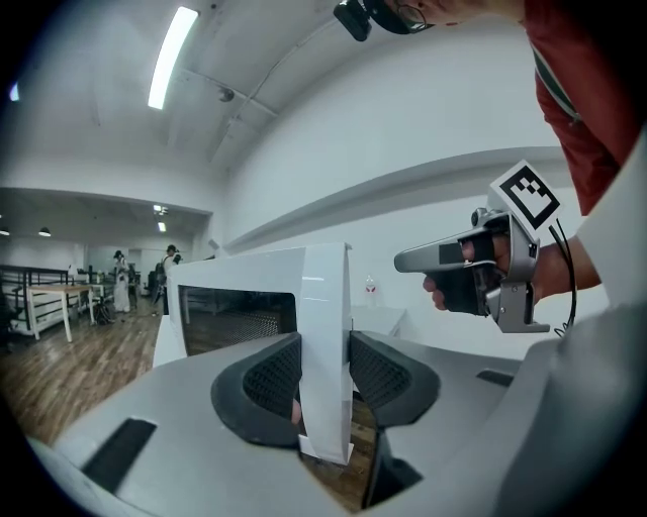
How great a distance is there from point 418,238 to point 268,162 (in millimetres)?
1699

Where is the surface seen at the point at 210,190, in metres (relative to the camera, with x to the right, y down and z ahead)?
(-2.058, -1.220, 2.252)

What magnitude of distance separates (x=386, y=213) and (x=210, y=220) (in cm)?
291.9

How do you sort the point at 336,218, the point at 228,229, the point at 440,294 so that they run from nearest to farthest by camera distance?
1. the point at 440,294
2. the point at 336,218
3. the point at 228,229

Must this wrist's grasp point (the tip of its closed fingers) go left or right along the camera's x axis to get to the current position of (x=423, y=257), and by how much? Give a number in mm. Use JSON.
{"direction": "right", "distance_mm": 90}

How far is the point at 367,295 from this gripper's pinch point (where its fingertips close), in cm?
79.3

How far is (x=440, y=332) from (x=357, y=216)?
2.817 feet

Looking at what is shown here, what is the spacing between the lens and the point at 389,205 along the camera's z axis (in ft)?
2.83

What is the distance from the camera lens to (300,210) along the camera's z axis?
1.17m

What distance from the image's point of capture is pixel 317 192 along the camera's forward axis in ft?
3.35

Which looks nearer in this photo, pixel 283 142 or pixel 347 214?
pixel 347 214

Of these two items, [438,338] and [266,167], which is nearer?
[438,338]

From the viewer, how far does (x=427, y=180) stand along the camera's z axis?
722 mm

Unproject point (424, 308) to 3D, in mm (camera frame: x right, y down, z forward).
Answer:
(534, 275, 716)

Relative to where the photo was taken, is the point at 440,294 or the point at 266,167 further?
the point at 266,167

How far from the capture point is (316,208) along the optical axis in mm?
1144

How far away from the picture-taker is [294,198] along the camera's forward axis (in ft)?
3.85

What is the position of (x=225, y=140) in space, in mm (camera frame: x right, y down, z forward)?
(-1555, -1846, 1803)

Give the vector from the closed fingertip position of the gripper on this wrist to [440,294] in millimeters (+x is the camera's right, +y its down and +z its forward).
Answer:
(123, -11, 37)

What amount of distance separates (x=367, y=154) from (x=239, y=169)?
7.574 ft

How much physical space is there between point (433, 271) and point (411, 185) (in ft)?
2.90

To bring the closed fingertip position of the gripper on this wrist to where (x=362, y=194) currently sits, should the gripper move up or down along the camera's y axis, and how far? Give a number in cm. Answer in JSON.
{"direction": "up", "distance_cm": 47.1}

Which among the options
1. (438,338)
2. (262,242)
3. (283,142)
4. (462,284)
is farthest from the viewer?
(262,242)

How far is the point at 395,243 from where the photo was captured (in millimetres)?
835

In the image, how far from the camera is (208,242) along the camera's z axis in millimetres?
2371

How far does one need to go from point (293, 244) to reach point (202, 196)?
2209 mm

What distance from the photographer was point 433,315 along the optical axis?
0.68m
